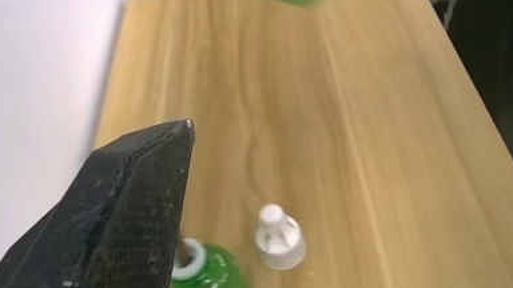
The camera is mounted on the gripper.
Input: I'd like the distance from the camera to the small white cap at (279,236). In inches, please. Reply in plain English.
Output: About 11.7 inches.
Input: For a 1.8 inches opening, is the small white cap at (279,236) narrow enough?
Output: yes
